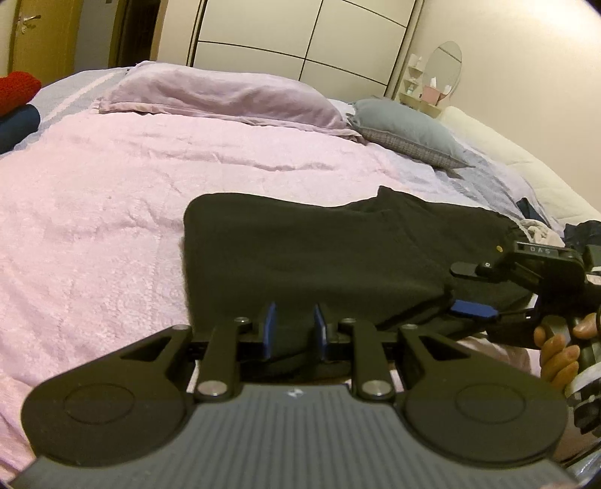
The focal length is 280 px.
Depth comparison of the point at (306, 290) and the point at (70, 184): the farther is the point at (70, 184).
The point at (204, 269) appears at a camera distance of 19.9 cm.
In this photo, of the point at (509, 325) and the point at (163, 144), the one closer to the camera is the point at (509, 325).
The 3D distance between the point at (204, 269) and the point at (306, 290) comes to 7.6 cm.
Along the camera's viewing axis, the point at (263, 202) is 26.9 cm out.
